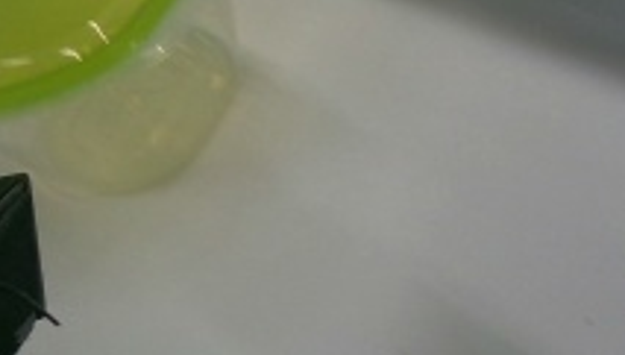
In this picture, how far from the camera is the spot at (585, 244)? 15.5 centimetres
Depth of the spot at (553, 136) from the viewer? 17.1 centimetres
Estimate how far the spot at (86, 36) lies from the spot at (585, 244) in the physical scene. 12.7 centimetres
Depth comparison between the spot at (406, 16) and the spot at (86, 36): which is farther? the spot at (406, 16)
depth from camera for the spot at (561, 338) 14.4 centimetres
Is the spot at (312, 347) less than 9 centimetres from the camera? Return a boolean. false
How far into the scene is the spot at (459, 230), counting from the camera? 16.4 centimetres
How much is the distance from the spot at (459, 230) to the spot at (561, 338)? 3.5 centimetres
